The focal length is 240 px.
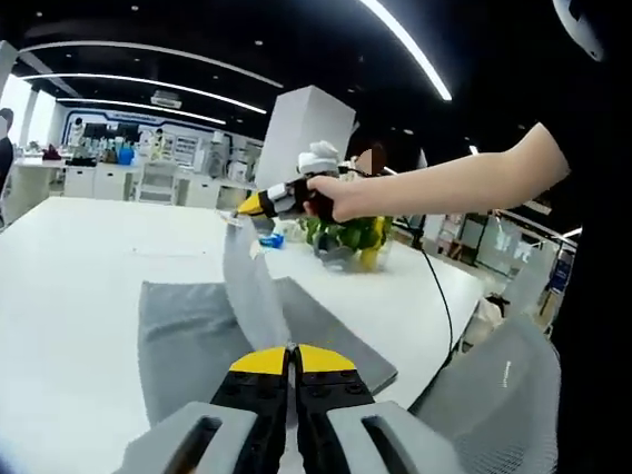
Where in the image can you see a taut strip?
[252,292]

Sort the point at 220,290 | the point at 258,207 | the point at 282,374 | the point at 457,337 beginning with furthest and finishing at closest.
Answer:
the point at 457,337 → the point at 220,290 → the point at 258,207 → the point at 282,374

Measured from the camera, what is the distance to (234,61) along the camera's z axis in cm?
290.3

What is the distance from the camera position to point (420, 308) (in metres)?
0.65

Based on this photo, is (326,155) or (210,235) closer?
(326,155)

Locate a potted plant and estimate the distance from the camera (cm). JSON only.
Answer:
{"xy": [343, 236], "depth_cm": 85.1}

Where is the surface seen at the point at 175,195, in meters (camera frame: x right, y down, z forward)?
(-1.643, -0.497, 2.381)

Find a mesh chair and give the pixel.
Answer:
[499, 408]

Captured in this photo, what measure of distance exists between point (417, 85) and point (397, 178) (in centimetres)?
339.7

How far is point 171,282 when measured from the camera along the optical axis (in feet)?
1.33

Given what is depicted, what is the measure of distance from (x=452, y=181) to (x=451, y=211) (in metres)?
0.04

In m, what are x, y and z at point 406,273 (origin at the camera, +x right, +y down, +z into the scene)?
(0.415, 0.163, 1.011)

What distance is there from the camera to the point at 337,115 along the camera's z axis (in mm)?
3648

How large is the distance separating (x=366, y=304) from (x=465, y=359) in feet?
0.99

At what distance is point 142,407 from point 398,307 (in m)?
0.62

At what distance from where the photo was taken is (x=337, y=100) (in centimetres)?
355.6

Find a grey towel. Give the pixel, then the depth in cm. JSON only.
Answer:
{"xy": [193, 325], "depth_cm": 31.0}

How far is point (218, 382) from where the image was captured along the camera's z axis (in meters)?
0.23

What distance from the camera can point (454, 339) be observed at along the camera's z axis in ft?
1.61

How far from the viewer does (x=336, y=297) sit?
23.00 inches

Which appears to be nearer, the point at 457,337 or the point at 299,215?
the point at 299,215

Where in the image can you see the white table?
(53, 292)
